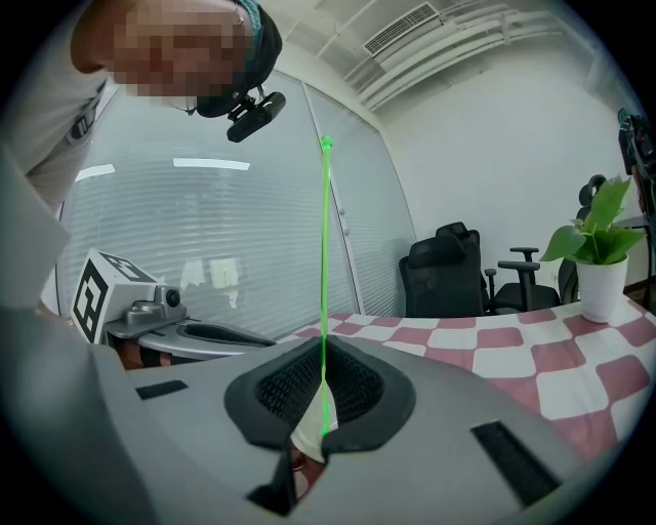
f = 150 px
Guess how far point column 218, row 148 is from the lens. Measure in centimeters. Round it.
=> Point column 218, row 148 sits about 43 cm away.
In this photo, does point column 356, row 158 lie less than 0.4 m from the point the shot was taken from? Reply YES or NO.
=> NO
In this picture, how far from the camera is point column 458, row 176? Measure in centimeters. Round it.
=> The camera is 116 cm from point column 458, row 176.
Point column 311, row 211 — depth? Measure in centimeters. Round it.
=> I'd say 64 cm.
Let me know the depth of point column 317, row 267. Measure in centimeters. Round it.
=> Close to 62 cm.
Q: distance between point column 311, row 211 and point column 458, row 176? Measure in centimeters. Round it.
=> It's about 161 cm.
